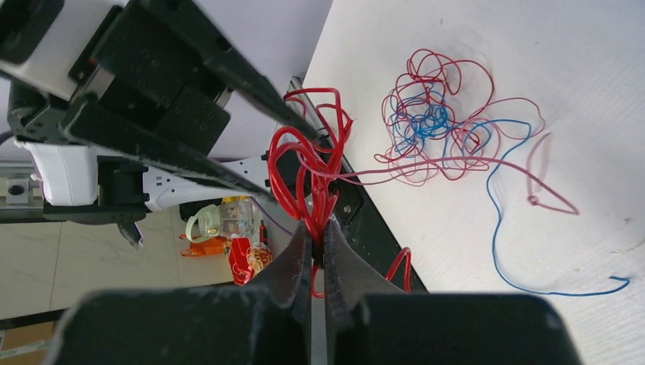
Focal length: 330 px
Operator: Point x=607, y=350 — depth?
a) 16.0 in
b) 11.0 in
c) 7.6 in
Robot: b
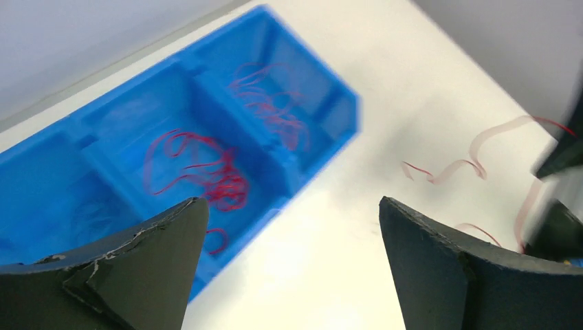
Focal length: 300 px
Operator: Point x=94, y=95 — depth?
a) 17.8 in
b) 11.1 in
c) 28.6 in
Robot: a
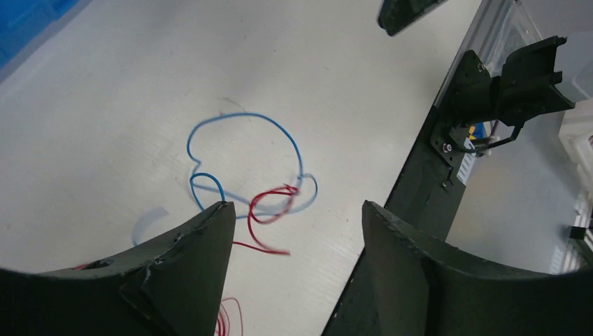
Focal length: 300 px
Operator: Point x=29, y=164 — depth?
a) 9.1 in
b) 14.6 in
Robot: a
